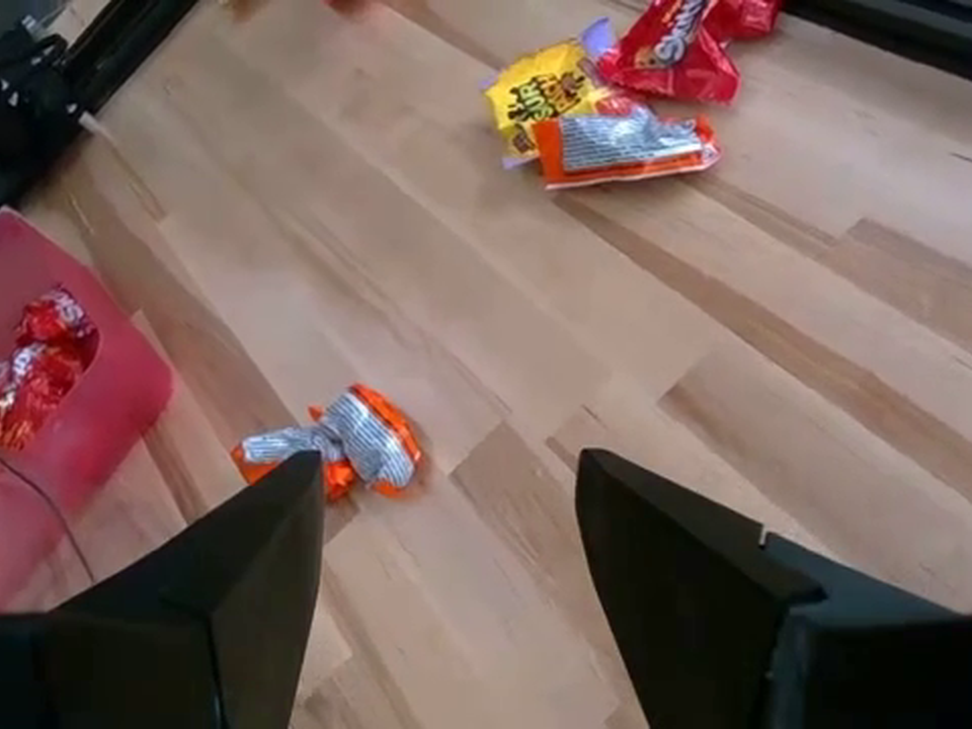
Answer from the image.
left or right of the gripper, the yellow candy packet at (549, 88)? My answer: right.
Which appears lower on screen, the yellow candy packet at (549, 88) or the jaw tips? The jaw tips are lower in the frame.
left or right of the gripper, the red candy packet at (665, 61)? My answer: right.
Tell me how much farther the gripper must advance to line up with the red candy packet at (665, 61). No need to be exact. I'd say 25 cm.
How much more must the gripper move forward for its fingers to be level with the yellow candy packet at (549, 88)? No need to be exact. Roughly 28 cm ahead of the tips.
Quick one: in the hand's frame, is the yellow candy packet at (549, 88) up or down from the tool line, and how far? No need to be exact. Move the gripper 7 cm up.
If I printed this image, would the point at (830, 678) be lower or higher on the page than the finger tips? In the image, the point at (830, 678) appears lower than the finger tips.
